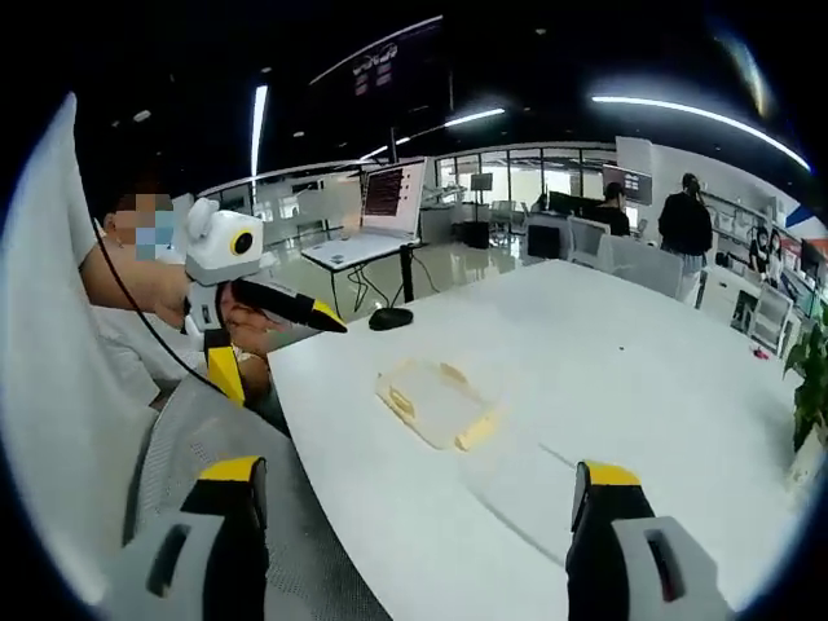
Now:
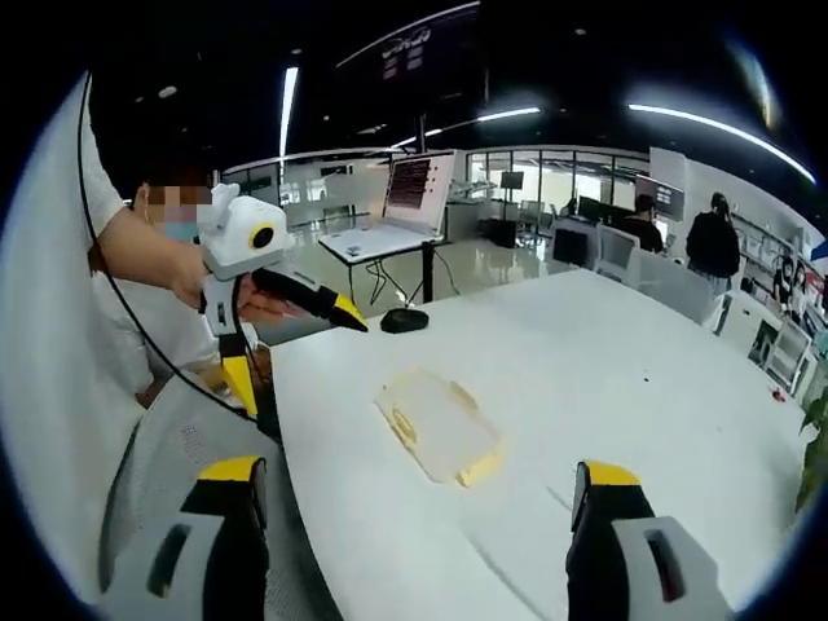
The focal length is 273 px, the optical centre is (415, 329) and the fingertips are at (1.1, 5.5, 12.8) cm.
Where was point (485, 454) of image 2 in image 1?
[480, 420]
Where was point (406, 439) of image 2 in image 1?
[405, 415]
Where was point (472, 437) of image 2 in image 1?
[467, 410]
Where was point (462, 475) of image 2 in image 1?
[460, 439]
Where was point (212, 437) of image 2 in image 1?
[228, 435]
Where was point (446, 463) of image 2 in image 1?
[445, 432]
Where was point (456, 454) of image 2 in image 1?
[453, 425]
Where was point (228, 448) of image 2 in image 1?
[244, 443]
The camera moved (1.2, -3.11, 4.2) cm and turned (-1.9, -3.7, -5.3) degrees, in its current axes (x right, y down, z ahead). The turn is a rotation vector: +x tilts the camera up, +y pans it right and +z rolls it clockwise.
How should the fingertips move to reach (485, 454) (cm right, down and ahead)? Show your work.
In image 1: (480, 420)
Lens distortion: too large to triangulate
Estimated depth ≈ 30.2 cm
Right of the camera ≈ 8.6 cm
Down from the camera ≈ 15.2 cm
Offset = (right, down, depth) - fingertips = (8.6, 15.2, 30.2) - (1.1, 5.5, 12.8) = (7.5, 9.7, 17.4) cm
Between the fingers? no
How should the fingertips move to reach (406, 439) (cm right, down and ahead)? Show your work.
In image 1: (405, 415)
Lens distortion: too large to triangulate
Estimated depth ≈ 31.9 cm
Right of the camera ≈ -1.0 cm
Down from the camera ≈ 13.5 cm
Offset = (right, down, depth) - fingertips = (-1.0, 13.5, 31.9) - (1.1, 5.5, 12.8) = (-2.1, 8.0, 19.1) cm
Between the fingers? no
